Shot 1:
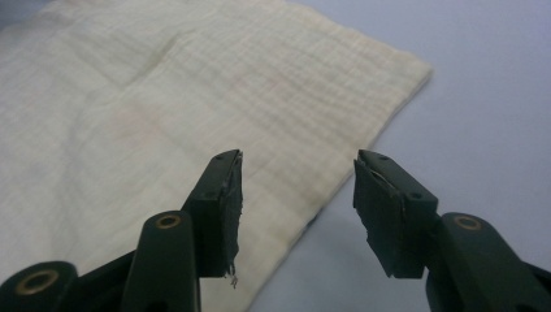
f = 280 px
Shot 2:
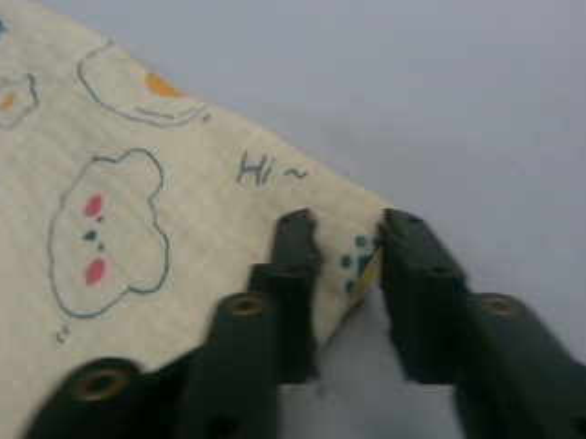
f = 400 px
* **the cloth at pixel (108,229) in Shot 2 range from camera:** 13.9cm
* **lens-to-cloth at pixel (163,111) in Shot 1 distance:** 18.0cm
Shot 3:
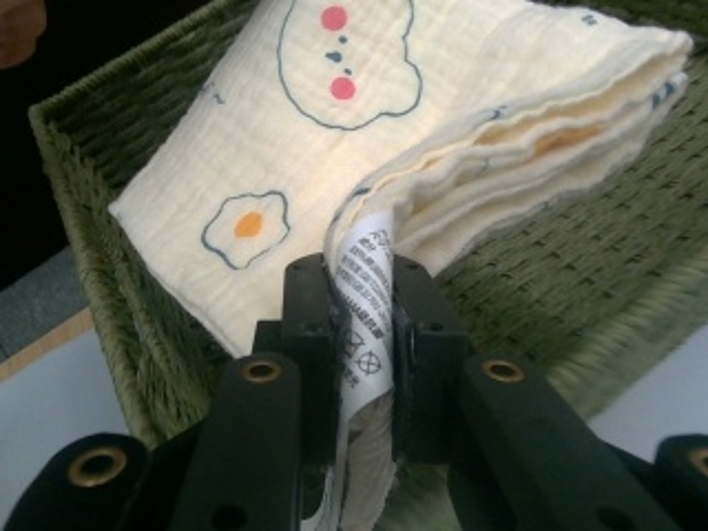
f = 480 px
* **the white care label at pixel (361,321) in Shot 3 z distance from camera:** 8.5cm
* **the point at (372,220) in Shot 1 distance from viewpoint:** 8.7cm
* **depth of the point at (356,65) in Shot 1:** 18.3cm
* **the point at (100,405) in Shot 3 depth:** 26.4cm
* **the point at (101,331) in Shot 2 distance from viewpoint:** 11.4cm
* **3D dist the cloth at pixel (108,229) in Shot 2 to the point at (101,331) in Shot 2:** 3.9cm
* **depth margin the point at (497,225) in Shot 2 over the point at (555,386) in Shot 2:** 8.4cm
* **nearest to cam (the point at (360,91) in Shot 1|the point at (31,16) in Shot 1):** the point at (360,91) in Shot 1
